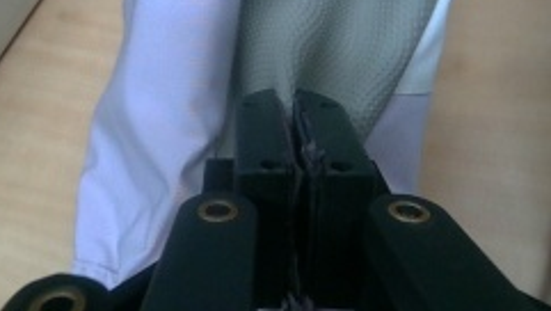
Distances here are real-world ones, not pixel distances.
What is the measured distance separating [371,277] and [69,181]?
175mm

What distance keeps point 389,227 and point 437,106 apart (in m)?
0.14

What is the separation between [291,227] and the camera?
0.09 meters

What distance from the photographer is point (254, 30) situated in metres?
0.11

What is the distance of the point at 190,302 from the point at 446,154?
15.0 centimetres

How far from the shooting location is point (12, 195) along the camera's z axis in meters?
0.22

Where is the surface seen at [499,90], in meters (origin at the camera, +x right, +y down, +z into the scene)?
(0.084, -0.025, 0.193)

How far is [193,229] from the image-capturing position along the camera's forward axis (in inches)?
2.72

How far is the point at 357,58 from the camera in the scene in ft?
0.37

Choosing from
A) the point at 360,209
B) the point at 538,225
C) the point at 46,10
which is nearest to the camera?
the point at 360,209

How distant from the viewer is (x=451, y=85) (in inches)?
7.80

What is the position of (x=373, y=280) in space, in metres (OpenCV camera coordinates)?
(0.014, 0.018, 0.075)

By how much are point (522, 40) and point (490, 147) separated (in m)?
0.05

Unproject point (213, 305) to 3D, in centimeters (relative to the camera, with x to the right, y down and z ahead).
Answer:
(-0.7, 1.6, 5.6)

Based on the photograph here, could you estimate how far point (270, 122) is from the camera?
0.09 meters

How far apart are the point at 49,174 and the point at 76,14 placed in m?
0.10

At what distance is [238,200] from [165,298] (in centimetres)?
2.3

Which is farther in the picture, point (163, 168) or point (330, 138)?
point (163, 168)

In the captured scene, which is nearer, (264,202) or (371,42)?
(264,202)

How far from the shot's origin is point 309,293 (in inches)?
3.24

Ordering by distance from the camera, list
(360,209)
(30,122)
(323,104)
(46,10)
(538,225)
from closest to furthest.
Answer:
(360,209) → (323,104) → (538,225) → (30,122) → (46,10)

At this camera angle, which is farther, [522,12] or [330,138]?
[522,12]

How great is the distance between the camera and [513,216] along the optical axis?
17.3cm
